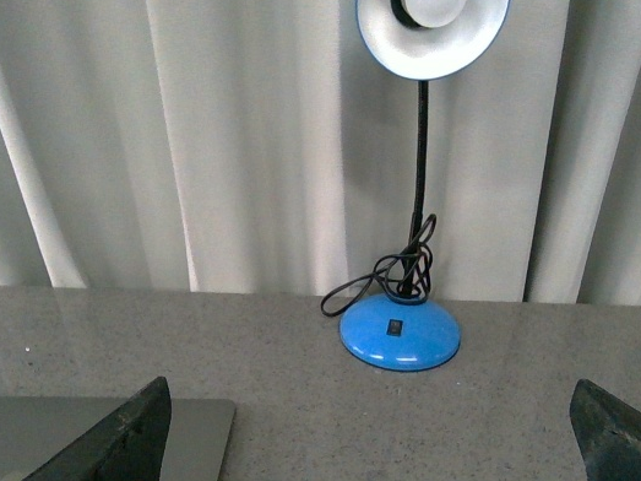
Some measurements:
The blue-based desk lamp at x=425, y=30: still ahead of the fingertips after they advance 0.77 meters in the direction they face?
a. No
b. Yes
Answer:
a
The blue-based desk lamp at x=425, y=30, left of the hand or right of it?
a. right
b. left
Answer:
a
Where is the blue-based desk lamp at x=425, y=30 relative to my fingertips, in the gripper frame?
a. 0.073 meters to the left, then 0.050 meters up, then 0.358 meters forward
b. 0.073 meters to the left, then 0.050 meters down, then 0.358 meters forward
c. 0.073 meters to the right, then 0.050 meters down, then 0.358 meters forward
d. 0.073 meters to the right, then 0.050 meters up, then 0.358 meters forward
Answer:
d
